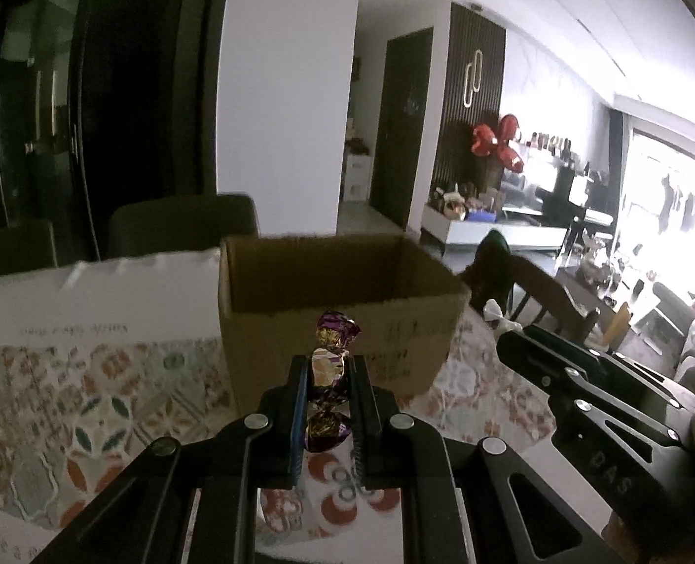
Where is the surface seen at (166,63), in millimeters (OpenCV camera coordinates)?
(-829, -1050, 964)

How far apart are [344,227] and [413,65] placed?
1.84m

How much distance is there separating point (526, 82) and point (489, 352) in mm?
3184

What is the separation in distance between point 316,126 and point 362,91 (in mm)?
2802

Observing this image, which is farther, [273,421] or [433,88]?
[433,88]

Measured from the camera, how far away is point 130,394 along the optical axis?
11.01 inches

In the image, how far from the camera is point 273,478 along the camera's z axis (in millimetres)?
60

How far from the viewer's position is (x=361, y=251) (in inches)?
14.96

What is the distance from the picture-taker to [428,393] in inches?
13.98

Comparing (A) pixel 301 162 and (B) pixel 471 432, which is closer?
(B) pixel 471 432

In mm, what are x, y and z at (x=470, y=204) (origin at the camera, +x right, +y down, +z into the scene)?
(1040, -650, 2347)

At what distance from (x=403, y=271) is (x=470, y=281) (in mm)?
397

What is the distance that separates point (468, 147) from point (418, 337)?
8.698 feet

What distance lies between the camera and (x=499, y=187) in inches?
99.99

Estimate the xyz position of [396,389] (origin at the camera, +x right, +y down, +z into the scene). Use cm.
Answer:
(5.7, 12.1, 32.6)

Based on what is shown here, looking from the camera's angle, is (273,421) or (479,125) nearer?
(273,421)

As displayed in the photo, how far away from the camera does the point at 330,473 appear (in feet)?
0.83

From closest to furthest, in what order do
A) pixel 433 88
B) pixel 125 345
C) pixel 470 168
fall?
pixel 125 345
pixel 433 88
pixel 470 168

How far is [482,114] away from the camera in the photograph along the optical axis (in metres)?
2.23

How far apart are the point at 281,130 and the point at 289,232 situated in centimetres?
51.2

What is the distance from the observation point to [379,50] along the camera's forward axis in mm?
2860

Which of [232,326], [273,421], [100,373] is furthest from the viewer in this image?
[100,373]

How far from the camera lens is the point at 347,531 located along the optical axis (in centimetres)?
20.0
